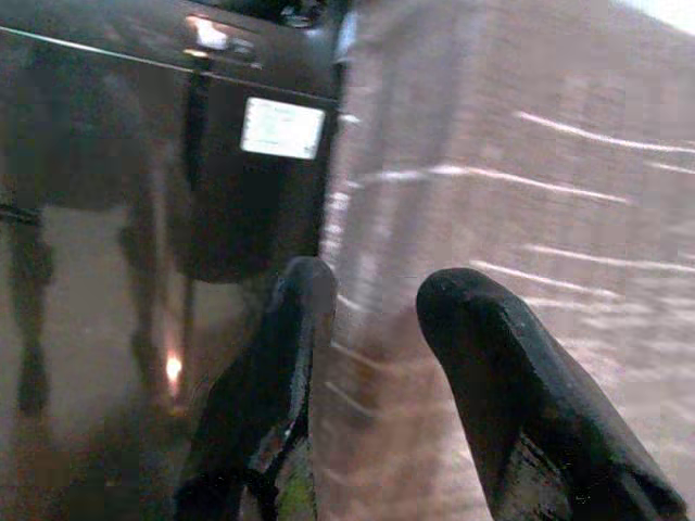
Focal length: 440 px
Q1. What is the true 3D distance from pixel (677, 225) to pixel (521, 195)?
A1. approximately 3.8 inches

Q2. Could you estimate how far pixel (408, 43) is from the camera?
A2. approximately 6.6 inches

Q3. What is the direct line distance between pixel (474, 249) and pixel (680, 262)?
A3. approximately 4.9 inches

